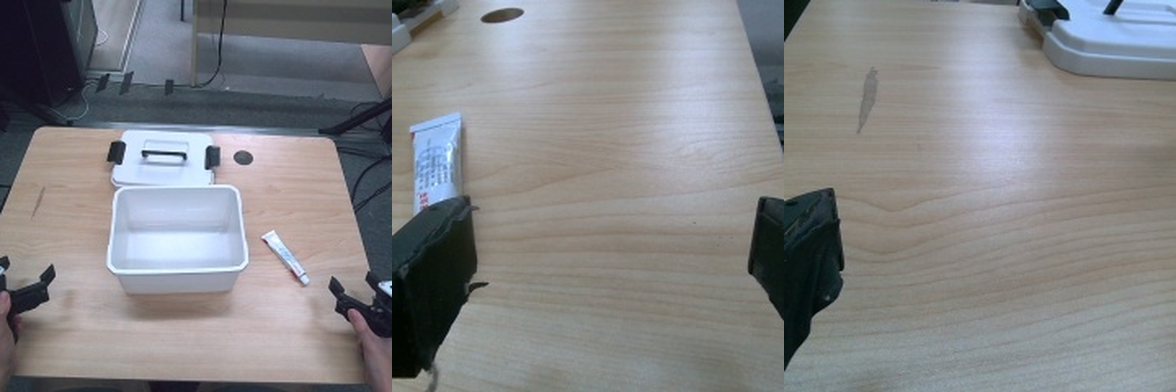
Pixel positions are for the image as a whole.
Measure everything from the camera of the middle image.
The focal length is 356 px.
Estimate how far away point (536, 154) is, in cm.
20.6
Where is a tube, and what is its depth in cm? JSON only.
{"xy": [433, 164], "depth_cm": 18.4}
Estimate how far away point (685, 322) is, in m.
0.126
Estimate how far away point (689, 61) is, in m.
0.269
